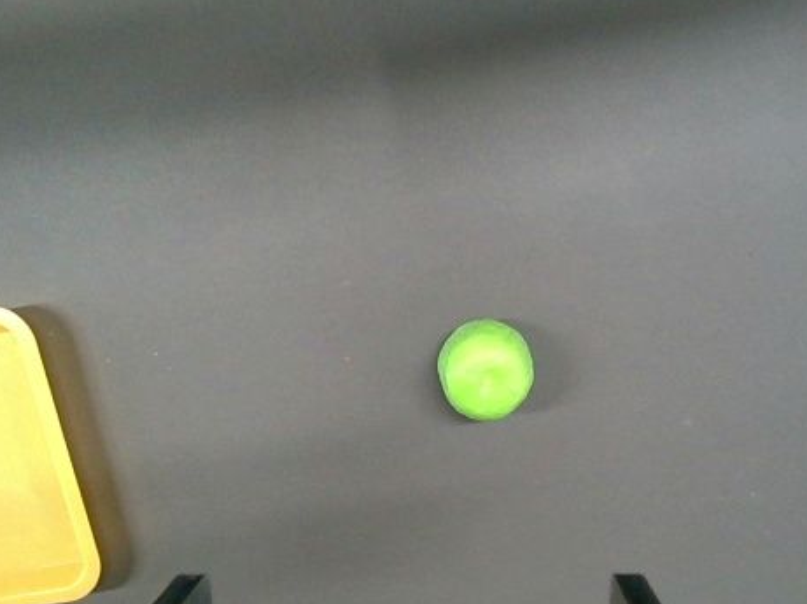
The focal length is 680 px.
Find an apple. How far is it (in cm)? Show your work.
Position in the image: (485, 372)
Endpoints: (471, 323), (502, 418)
Span in pixels = sqrt((502 - 471)**2 + (418 - 323)**2) = 100 px
Real span ~ 7.8 cm
Depth = focal length * real span / span in pixels = 680 * 7.8 / 100 = 53.0 cm
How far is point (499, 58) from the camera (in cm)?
53.1
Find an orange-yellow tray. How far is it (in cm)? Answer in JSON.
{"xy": [51, 463], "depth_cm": 60.1}
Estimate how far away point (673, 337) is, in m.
0.56
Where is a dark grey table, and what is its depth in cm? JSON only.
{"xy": [716, 184], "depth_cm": 54.1}
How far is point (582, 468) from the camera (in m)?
0.59
